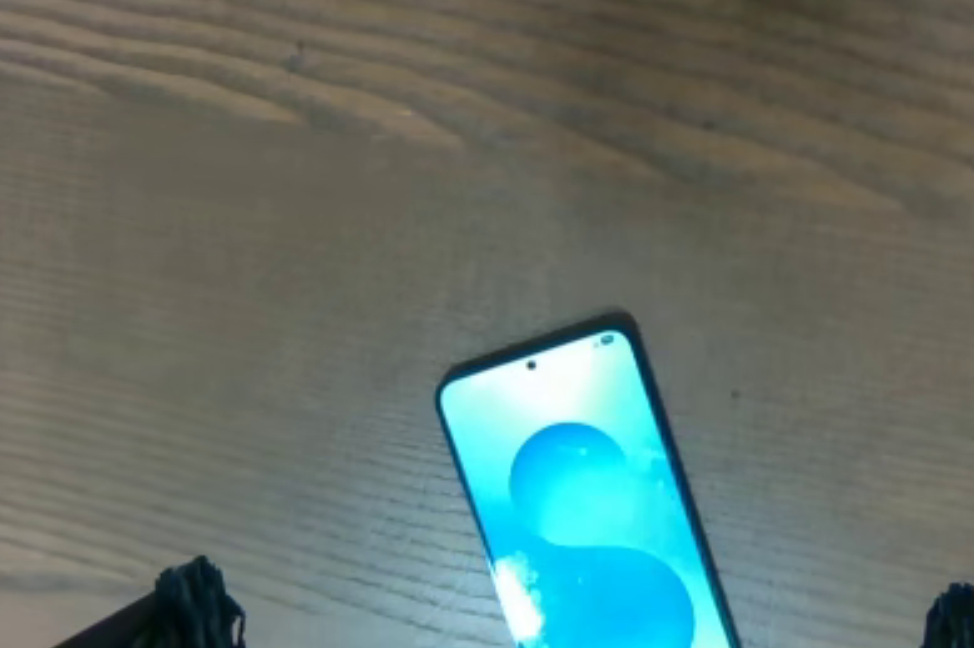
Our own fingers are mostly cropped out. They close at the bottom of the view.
If the hand keeps moving straight where it points, how far until the fingertips are level with the phone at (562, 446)? Reply in plain English.
=> I'd say 6.9 inches.
For the phone, what's the left/right correction for the gripper? Reply in plain English.
=> That's 0.2 inches to the left.
